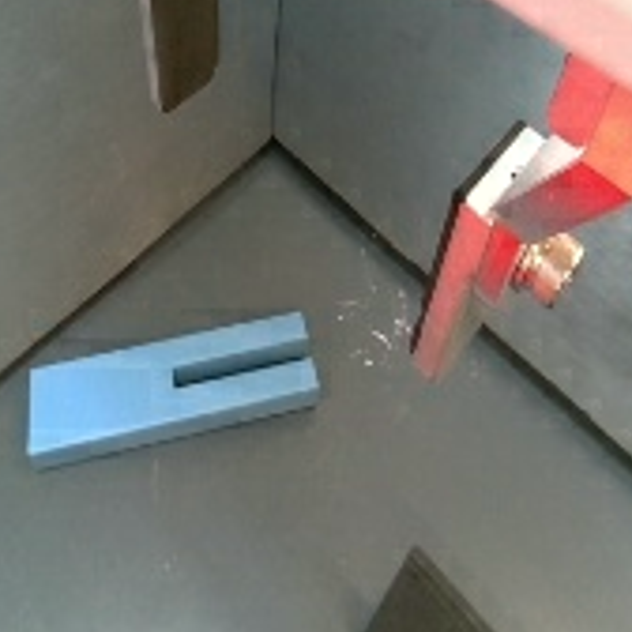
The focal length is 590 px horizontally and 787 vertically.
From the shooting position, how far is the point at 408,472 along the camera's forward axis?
0.311 m

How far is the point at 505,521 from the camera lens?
0.998ft

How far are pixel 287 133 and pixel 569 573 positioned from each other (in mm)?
257

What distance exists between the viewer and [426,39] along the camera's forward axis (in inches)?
14.21

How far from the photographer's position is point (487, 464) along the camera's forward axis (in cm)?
31.8

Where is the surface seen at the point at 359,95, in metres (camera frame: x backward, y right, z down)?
(-0.379, 0.027, -0.105)

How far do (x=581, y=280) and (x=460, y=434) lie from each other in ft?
0.291

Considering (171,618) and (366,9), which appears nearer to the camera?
(171,618)

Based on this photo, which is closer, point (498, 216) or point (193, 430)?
point (498, 216)

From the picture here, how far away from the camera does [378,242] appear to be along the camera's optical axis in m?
0.382

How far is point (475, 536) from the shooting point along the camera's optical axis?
0.299m

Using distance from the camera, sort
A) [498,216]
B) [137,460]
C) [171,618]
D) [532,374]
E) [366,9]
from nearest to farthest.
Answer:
[498,216] < [171,618] < [137,460] < [532,374] < [366,9]

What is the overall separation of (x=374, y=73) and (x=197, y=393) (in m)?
0.189

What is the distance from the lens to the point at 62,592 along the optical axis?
266 mm

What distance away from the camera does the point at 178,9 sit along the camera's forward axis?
0.525 feet

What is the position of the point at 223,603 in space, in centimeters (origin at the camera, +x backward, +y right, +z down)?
(-27.2, -4.3, 10.1)

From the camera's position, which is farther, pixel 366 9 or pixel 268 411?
pixel 366 9

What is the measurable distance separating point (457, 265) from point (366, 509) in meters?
0.196

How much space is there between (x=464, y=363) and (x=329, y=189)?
4.92 inches

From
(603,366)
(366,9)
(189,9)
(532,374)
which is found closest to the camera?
(189,9)

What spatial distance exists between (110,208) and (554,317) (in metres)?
0.255

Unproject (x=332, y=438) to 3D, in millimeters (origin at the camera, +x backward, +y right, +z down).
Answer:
(-316, 8, 49)

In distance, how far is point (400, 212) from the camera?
0.367 m
